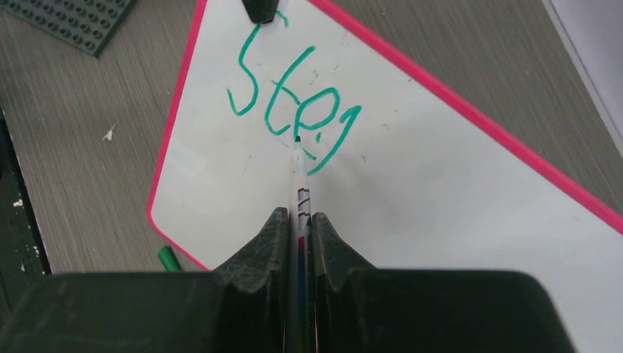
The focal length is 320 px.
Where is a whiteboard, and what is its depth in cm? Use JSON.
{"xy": [440, 198], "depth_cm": 18.9}
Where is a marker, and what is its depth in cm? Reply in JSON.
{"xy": [297, 318], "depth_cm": 9.8}
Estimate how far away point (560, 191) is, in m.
0.161
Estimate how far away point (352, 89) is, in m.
0.180
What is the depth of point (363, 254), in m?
0.235
